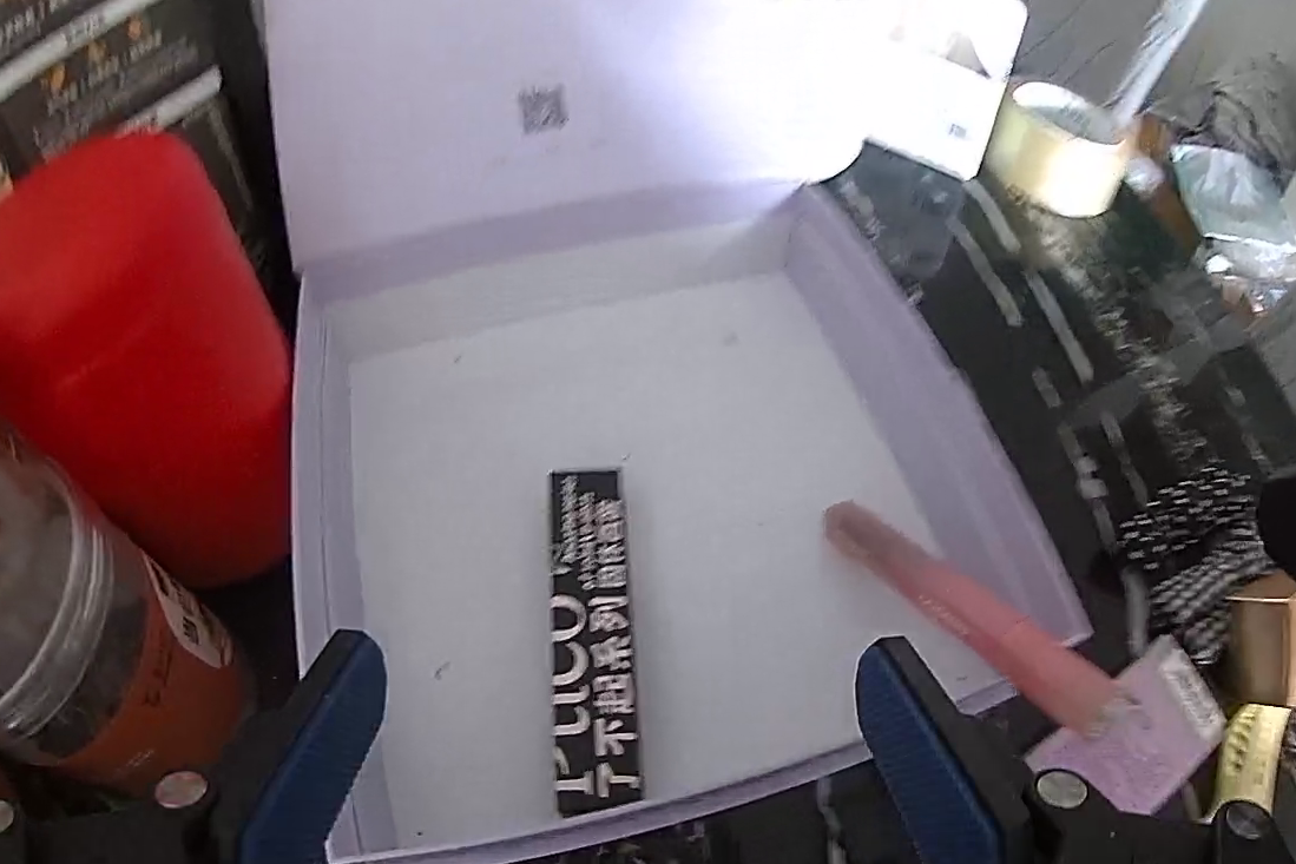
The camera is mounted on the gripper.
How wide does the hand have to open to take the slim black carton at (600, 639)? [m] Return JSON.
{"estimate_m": 0.026}
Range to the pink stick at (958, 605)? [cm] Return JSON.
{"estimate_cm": 18.8}
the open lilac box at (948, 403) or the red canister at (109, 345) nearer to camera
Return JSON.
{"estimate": "red canister"}
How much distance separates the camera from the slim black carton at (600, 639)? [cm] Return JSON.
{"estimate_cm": 21.9}
